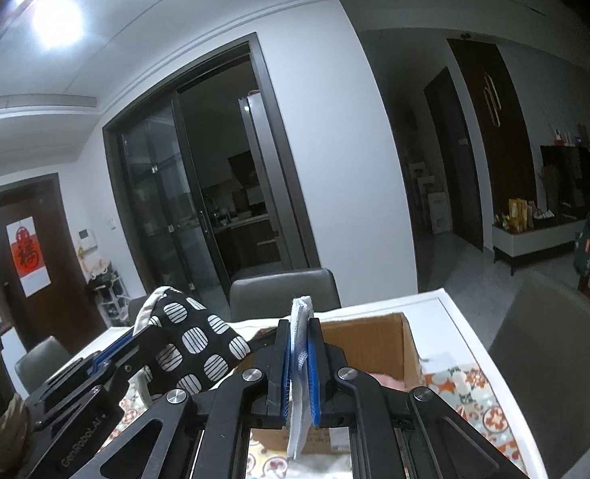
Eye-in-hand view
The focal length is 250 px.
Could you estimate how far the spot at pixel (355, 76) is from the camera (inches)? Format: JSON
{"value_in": 47.1}
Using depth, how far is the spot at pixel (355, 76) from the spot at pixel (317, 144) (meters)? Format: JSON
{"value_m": 0.495}
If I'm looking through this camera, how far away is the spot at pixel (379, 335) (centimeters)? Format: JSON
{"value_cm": 33.7}
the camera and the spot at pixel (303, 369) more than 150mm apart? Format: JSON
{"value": false}
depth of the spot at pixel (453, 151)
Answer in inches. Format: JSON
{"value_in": 100.1}
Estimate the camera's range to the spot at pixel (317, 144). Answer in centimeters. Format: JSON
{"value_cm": 135.1}
